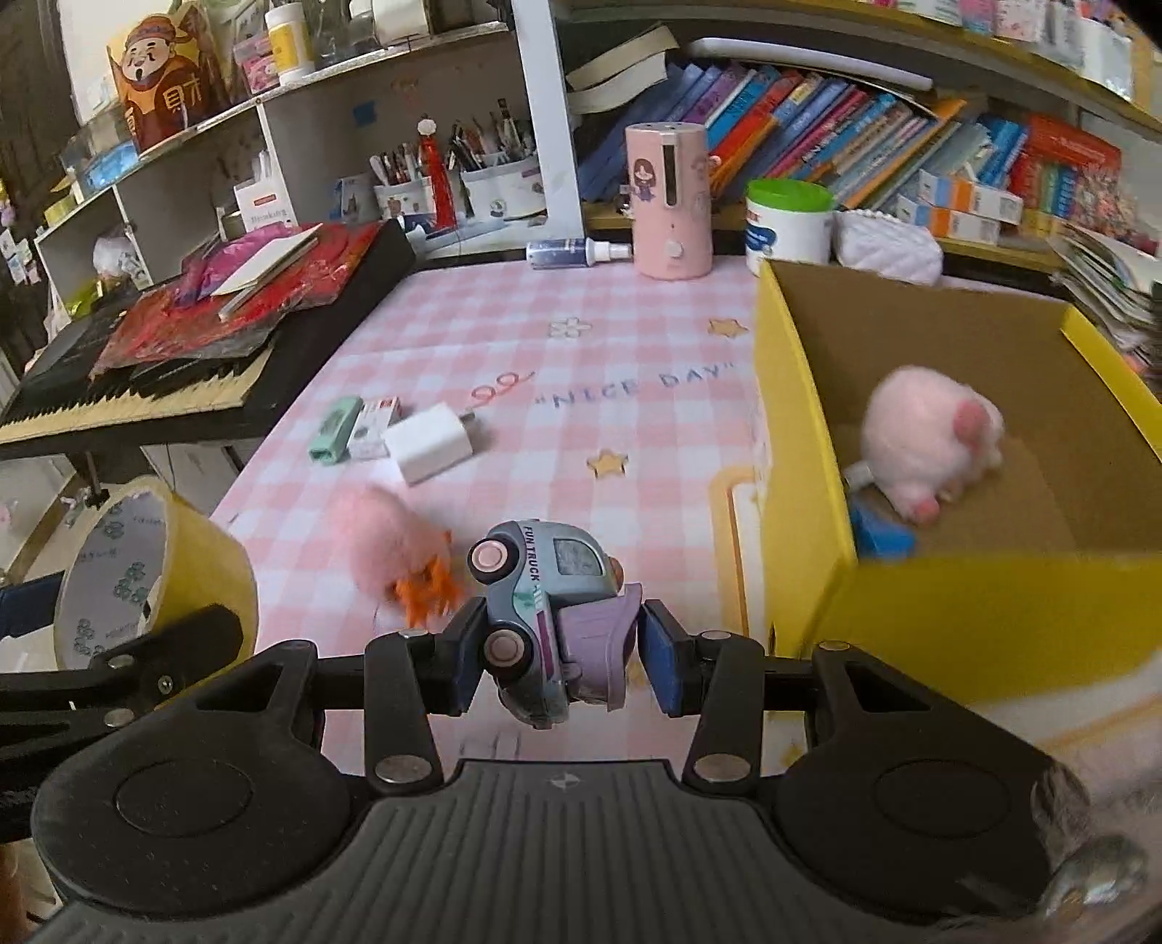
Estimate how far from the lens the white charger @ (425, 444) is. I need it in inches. 13.3 inches.
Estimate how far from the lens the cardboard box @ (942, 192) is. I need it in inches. 18.5 inches.
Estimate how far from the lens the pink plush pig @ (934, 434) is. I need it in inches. 9.2 inches.
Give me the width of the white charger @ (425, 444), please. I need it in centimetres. 5.0 centimetres.
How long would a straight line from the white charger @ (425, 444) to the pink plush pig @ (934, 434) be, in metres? 0.299 metres.
